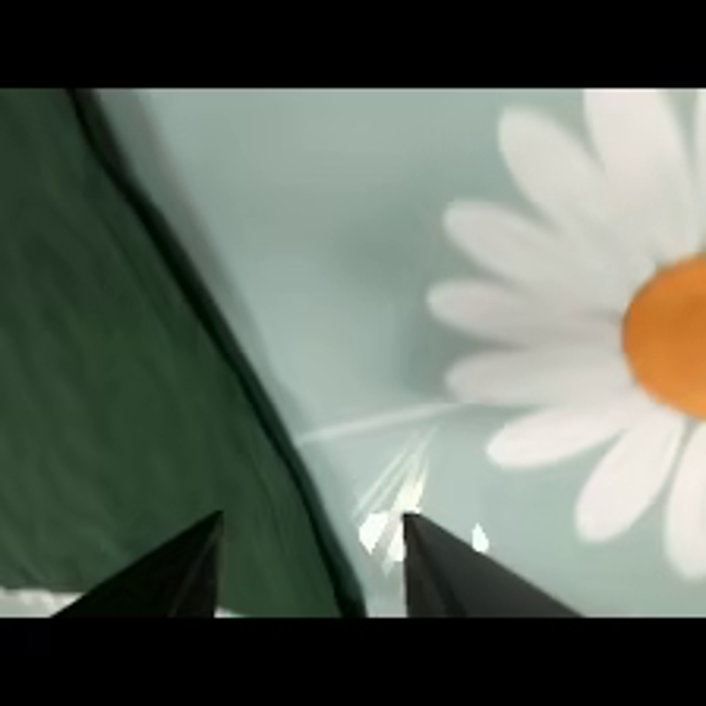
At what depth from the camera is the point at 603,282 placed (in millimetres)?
152

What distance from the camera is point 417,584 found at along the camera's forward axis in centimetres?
18.0

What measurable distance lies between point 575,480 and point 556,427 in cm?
1.6

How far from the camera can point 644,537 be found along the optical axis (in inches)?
7.00

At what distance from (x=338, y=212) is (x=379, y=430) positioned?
6.3cm

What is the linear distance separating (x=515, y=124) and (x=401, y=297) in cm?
4.9

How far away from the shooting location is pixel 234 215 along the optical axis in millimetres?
192

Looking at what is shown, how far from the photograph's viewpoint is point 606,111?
137mm

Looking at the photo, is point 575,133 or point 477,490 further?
point 477,490

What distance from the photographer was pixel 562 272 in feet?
0.51

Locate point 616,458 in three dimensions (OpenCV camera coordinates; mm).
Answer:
(73, 16, 171)

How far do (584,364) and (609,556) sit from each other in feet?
0.18

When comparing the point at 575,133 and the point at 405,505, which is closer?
the point at 575,133

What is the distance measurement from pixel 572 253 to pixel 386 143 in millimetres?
48

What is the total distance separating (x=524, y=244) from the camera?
157mm

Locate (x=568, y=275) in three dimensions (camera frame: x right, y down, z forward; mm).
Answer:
(56, -25, 155)

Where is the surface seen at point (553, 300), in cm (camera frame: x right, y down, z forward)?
(5.4, -2.0, 16.0)

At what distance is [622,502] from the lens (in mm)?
176

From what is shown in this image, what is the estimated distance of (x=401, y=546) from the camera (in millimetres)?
224

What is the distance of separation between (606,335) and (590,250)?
2.0 cm
